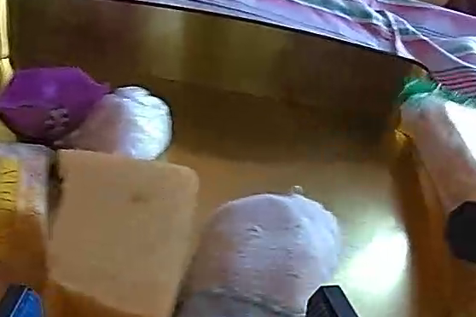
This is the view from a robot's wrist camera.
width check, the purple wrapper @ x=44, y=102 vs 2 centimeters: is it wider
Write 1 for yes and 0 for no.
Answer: 1
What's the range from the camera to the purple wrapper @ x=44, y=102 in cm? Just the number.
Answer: 25
